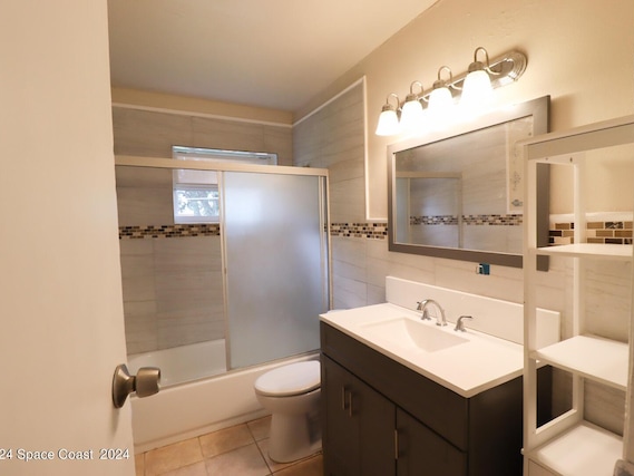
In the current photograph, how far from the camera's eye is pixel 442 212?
158 centimetres

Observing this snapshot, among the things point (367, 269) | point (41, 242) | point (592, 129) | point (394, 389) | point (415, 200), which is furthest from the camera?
point (367, 269)

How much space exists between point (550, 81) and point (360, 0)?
98 cm

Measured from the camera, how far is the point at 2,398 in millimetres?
303

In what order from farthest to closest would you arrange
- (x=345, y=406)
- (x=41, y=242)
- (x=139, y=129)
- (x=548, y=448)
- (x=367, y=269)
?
(x=139, y=129), (x=367, y=269), (x=345, y=406), (x=548, y=448), (x=41, y=242)

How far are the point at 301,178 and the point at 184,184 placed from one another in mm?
1013

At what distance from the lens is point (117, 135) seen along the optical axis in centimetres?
249

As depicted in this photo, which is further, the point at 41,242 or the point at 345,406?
the point at 345,406

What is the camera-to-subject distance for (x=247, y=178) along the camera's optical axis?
2.30 m

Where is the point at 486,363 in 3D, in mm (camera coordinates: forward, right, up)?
(1054, 578, -429)

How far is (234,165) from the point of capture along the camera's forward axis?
7.34 ft

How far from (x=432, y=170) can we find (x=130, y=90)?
7.80 ft

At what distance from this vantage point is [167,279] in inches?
104

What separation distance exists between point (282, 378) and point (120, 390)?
1456 mm

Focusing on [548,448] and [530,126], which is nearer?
[548,448]

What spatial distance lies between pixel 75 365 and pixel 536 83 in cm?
155

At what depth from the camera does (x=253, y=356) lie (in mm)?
2330

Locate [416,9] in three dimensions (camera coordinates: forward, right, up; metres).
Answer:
(1.59, 0.51, 1.17)

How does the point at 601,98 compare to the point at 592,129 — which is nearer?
the point at 592,129

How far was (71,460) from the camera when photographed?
41 cm

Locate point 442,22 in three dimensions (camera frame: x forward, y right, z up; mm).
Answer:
(1499, 609, 1037)

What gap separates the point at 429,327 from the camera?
1495 mm

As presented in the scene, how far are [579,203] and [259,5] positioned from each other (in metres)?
1.66
